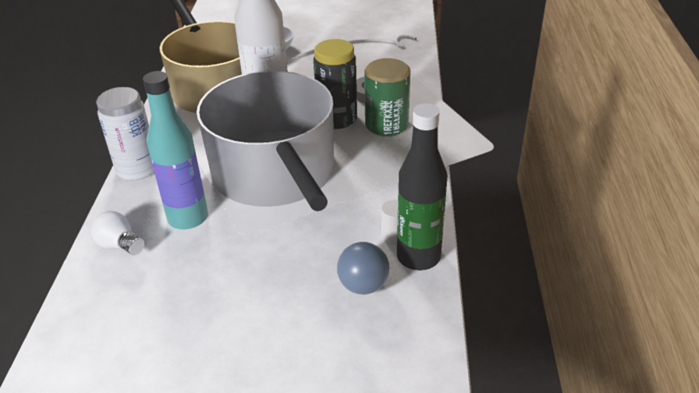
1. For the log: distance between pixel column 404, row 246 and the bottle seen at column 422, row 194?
3.8 inches
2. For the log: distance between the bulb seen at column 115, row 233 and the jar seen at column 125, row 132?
6.7 inches
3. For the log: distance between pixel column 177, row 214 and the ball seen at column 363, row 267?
11.6 inches
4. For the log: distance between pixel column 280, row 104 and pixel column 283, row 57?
3.0 inches
